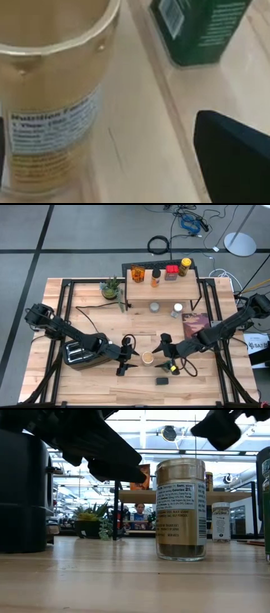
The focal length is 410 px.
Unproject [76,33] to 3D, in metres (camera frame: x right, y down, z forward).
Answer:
(-0.020, -0.023, 0.134)

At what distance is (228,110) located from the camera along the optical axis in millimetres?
246

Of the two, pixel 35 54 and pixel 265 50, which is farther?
pixel 265 50

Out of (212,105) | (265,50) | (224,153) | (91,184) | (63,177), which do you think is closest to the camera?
(224,153)

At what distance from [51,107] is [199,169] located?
119 mm

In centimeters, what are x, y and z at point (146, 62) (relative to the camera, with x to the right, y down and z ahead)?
(0.6, -2.5, 25.5)

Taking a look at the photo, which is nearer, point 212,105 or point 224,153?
point 224,153

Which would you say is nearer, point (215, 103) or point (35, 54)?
point (35, 54)

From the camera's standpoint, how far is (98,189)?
0.204m

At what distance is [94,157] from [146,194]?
1.25 inches

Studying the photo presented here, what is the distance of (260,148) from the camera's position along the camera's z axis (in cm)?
8.9

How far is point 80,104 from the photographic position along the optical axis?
0.133m

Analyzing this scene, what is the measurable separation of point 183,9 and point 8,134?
0.468 ft

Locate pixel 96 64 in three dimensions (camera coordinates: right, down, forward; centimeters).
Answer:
(-1.2, -1.1, 12.4)

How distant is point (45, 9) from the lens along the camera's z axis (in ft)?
0.446

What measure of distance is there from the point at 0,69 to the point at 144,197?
12.2cm

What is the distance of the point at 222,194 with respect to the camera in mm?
99

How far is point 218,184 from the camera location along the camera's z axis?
10.1cm

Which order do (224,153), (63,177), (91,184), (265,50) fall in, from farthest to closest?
(265,50)
(91,184)
(63,177)
(224,153)

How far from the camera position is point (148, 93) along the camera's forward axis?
243 mm

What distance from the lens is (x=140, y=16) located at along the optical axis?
0.276 metres

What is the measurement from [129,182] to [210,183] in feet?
0.359

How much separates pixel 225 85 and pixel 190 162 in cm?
5.9
